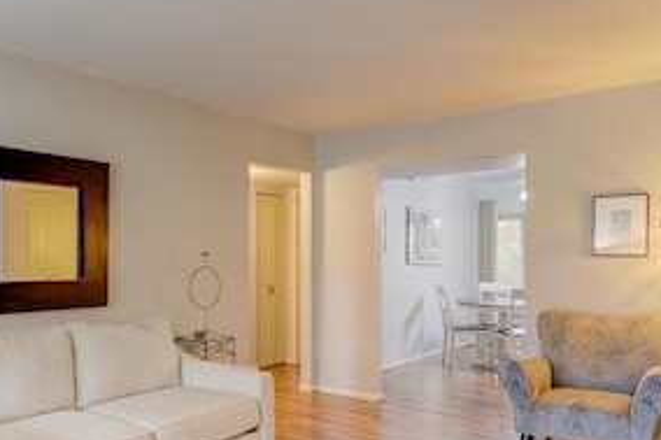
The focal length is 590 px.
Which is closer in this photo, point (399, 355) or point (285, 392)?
point (285, 392)

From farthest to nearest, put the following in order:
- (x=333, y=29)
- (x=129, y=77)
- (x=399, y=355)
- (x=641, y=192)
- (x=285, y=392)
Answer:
(x=399, y=355) > (x=285, y=392) > (x=641, y=192) > (x=129, y=77) > (x=333, y=29)

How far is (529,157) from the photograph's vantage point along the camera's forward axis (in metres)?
4.73

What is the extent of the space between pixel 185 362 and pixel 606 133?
10.6 feet

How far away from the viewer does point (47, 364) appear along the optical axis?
2791 millimetres

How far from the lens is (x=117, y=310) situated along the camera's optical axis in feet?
11.8

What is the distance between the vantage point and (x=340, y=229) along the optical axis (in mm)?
5581

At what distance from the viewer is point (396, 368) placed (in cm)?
706

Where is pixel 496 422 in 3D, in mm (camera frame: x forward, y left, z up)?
(4760, -1231, -1595)

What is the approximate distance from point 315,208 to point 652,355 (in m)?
2.87

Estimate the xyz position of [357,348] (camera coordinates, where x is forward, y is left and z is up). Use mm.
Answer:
(5415, -195, -1188)

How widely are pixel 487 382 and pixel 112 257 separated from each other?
4.31m

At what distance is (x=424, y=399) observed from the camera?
5504mm

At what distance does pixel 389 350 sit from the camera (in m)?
7.20

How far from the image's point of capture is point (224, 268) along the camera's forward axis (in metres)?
4.53

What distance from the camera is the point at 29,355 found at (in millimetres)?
2727

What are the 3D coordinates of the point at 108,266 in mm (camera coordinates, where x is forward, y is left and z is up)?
(3541, 1428, -301)

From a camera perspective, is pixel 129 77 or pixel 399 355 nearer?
pixel 129 77

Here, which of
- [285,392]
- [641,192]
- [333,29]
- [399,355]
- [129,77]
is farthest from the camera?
[399,355]

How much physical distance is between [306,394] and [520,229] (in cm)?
524

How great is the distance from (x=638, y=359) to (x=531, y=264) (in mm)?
977

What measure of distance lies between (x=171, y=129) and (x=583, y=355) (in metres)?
3.10

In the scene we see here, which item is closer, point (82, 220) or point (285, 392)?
point (82, 220)
